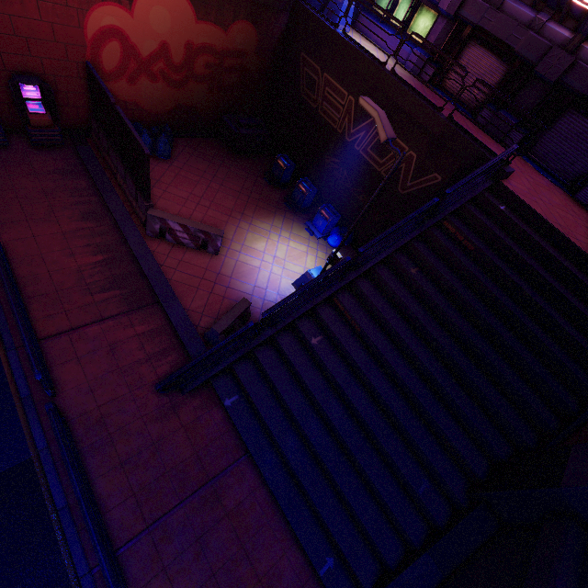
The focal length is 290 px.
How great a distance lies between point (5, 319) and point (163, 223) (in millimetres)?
4812

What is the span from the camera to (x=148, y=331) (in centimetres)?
833

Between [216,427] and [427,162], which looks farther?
[427,162]

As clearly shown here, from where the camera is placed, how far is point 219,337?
8281 mm

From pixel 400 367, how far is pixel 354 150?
9514 millimetres

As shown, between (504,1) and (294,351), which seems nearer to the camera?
(294,351)

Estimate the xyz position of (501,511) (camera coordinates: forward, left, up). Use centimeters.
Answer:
(629, -443, -465)

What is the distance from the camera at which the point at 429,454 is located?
23.3 ft

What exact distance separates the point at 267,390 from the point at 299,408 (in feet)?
3.26

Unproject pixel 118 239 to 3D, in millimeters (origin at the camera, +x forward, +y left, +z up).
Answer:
(9664, 5783, 1797)

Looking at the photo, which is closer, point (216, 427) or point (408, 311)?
point (216, 427)

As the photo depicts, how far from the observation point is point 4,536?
544 cm

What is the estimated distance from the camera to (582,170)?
11289mm

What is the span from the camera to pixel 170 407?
7.45 metres

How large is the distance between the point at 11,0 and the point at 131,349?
34.6 feet

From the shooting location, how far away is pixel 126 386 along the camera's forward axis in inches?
290

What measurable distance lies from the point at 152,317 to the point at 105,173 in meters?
6.39

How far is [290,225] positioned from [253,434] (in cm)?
881

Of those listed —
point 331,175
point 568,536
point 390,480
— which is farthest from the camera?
point 331,175

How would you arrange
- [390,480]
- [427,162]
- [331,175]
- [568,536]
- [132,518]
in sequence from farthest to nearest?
1. [331,175]
2. [427,162]
3. [390,480]
4. [132,518]
5. [568,536]

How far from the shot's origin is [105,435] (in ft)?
21.9

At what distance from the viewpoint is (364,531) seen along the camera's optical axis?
6.80 m

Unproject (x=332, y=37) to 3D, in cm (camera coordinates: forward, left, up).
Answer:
(1182, -153, 1032)
